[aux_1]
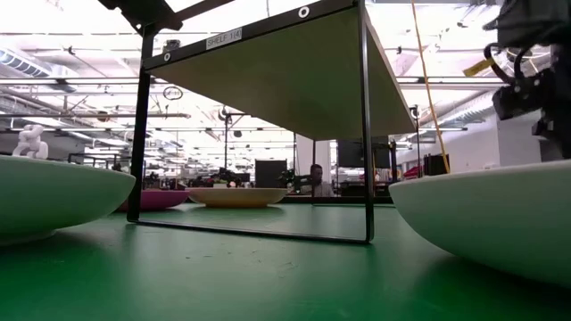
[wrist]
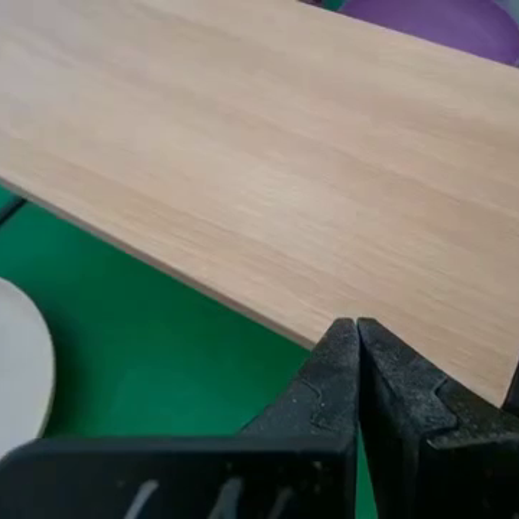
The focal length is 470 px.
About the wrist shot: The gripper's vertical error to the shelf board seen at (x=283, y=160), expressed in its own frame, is 2.5 cm up.
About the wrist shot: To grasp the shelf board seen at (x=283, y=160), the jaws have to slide left.
